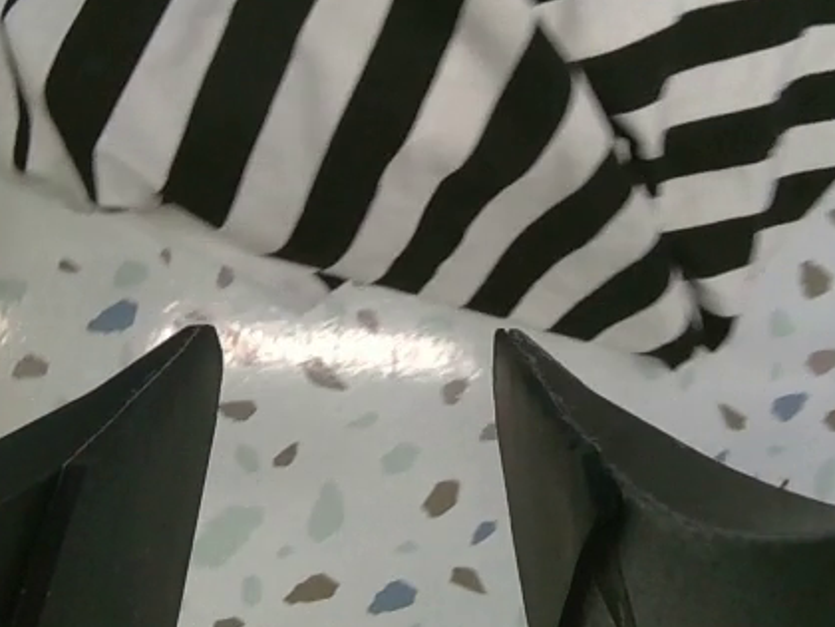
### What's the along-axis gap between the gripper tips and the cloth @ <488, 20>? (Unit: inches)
4.0in

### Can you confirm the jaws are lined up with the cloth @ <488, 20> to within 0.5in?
no

